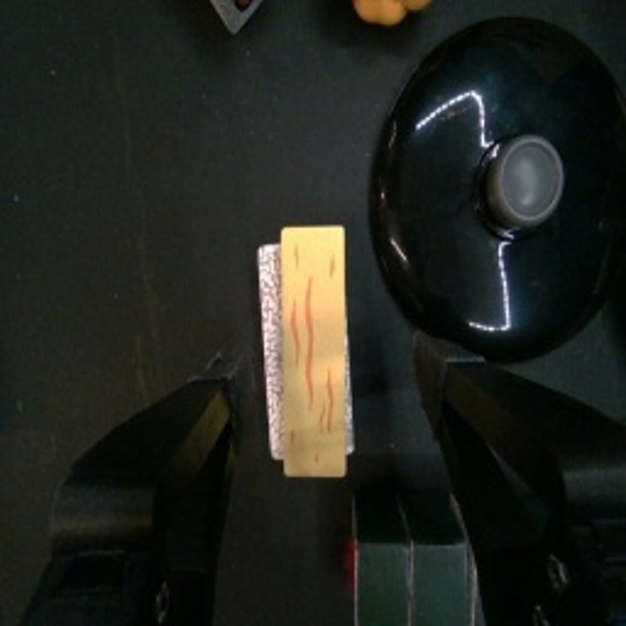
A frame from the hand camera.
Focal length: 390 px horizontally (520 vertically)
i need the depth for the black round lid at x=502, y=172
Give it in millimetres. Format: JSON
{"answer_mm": 153}
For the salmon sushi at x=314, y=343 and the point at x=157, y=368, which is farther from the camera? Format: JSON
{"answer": "point at x=157, y=368"}
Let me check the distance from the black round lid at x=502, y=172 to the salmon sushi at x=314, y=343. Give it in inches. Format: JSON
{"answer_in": 3.6}
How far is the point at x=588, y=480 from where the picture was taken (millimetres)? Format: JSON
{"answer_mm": 70}
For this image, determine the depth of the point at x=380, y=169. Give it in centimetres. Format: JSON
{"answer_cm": 18.1}
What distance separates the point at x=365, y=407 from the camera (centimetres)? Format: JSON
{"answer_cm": 19.2}
